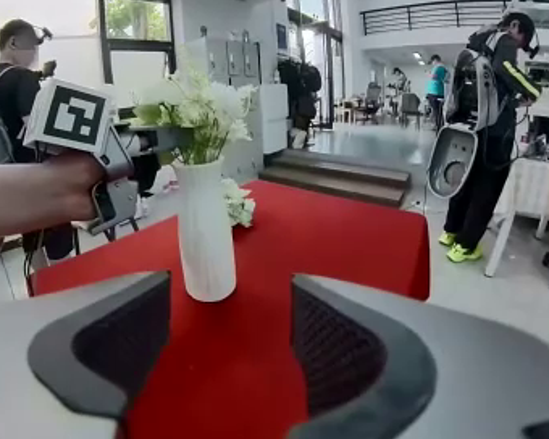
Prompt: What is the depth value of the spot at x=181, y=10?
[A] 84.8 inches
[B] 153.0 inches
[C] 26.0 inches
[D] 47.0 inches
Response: [A]

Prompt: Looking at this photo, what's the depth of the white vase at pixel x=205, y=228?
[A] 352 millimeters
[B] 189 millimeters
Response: [A]

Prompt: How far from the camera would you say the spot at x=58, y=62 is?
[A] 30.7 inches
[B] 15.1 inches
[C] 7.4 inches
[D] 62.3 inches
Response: [D]

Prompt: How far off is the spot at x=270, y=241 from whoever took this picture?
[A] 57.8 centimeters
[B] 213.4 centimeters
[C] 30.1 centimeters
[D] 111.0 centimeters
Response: [A]

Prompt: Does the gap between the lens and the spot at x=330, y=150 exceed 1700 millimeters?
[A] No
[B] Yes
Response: [B]

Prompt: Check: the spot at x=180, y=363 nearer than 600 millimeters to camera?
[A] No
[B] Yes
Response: [B]

